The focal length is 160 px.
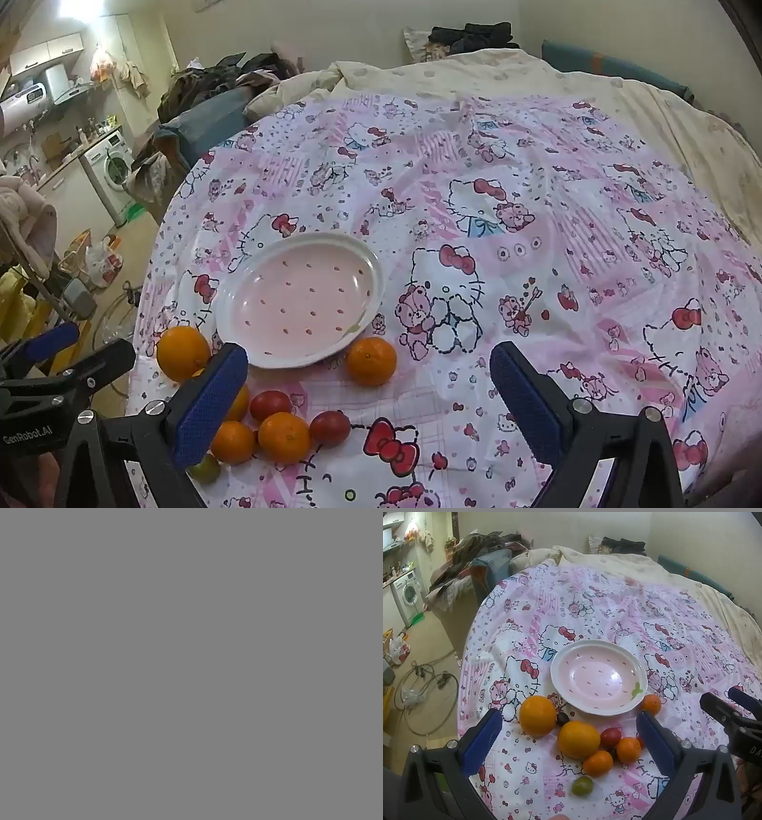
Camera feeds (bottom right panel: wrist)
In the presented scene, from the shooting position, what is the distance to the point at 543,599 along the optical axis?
49.6 cm

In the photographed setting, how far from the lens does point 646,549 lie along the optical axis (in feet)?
4.065

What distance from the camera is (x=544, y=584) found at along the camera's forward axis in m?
0.577

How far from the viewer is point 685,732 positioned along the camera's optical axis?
22.3cm

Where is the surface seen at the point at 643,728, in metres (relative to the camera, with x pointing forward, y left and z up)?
(0.092, -0.047, -0.041)

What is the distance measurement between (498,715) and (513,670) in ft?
0.662

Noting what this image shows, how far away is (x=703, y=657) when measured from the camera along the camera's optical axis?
0.367m

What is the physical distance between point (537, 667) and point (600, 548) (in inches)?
59.90

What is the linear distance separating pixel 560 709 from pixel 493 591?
39.9cm

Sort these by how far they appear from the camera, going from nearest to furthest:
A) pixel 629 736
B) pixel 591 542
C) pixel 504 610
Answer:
pixel 629 736 → pixel 504 610 → pixel 591 542

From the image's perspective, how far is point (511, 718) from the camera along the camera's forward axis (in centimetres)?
23.7

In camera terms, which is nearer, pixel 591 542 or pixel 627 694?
pixel 627 694

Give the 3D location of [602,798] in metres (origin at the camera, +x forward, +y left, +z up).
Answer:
(0.160, -0.043, -0.184)

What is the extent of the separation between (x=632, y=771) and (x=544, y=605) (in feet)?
1.621

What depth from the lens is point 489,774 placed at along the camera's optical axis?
16.5 cm

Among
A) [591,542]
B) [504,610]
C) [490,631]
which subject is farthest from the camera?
[591,542]

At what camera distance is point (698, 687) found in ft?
1.014

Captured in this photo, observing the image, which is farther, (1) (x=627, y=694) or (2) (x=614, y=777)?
(1) (x=627, y=694)

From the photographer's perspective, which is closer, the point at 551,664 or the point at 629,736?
the point at 629,736

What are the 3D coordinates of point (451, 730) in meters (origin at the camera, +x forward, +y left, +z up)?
(0.624, 0.660, -0.354)

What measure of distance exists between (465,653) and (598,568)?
83.5 centimetres

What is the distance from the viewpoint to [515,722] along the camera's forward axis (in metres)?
0.235

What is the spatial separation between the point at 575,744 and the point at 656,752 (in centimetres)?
14.0
